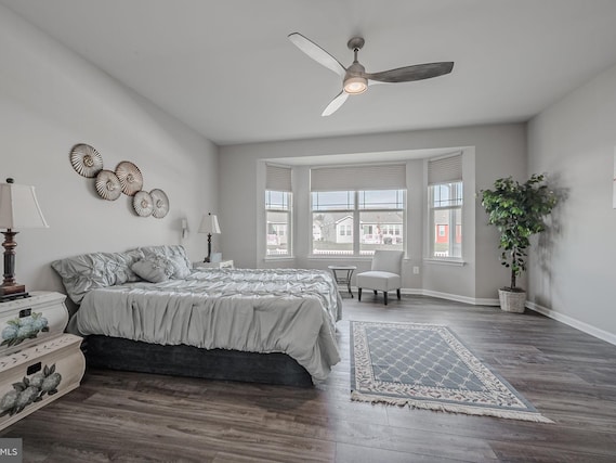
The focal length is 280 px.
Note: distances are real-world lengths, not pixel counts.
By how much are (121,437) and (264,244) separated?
4061 mm

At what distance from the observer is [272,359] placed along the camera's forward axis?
2.16m

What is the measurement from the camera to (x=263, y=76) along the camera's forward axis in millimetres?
3078

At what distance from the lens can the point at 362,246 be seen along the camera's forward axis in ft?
18.9

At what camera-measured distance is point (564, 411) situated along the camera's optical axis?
1.94m

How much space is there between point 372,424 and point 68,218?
309 centimetres

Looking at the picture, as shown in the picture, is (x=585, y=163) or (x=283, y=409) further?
(x=585, y=163)

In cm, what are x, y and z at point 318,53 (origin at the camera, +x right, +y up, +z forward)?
(7, 139, 217)

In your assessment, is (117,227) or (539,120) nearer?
(117,227)

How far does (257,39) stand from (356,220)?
12.7ft

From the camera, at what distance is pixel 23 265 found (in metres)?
2.14

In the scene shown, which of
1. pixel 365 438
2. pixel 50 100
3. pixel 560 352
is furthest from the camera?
pixel 560 352

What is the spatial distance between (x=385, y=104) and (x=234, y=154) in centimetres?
301

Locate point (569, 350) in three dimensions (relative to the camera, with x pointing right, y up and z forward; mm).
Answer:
(2599, -1188, 2930)

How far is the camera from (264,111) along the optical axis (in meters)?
3.94

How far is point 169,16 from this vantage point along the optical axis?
2.20m

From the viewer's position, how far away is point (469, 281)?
4.80 m

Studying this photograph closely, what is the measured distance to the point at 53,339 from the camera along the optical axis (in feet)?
6.34

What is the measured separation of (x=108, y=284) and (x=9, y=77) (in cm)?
186

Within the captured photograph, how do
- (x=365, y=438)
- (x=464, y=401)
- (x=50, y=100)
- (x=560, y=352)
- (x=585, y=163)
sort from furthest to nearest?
(x=585, y=163) → (x=560, y=352) → (x=50, y=100) → (x=464, y=401) → (x=365, y=438)

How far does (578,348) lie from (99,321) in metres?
4.60

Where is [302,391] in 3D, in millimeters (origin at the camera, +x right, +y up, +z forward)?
(-51, -1203, 2089)

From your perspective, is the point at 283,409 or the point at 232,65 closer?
the point at 283,409
